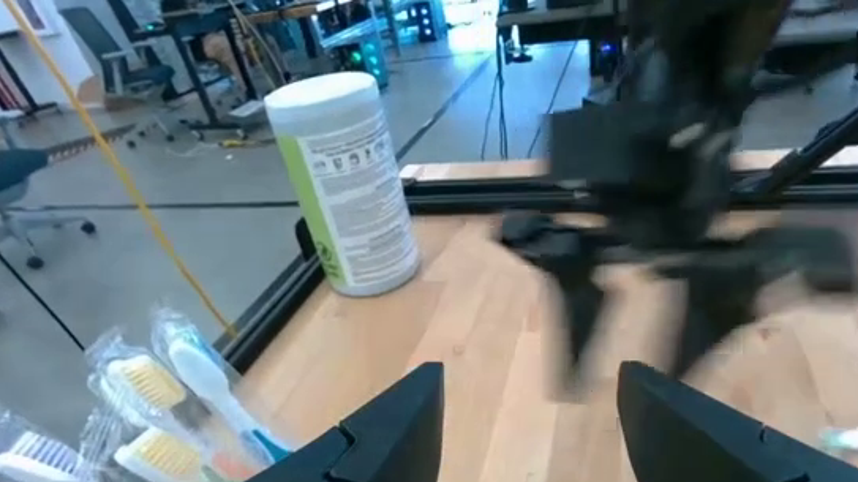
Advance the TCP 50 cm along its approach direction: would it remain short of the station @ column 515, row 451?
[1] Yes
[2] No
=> [2]
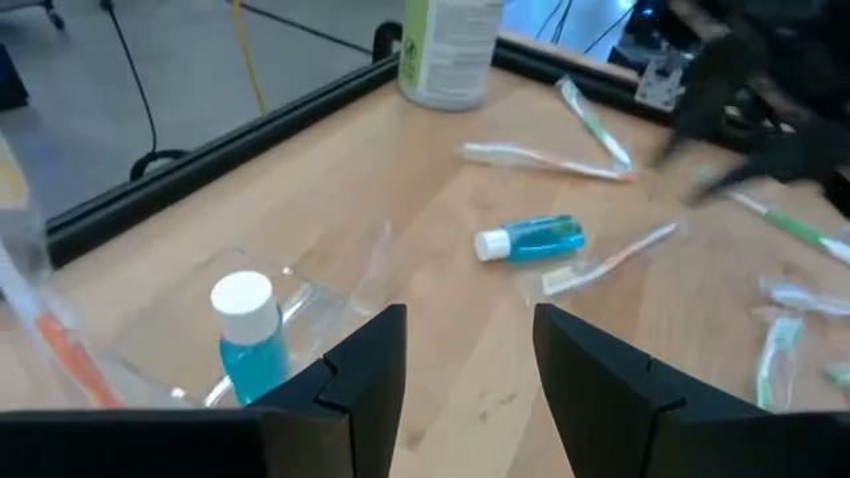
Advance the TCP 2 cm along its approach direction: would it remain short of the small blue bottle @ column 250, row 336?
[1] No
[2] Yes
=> [2]
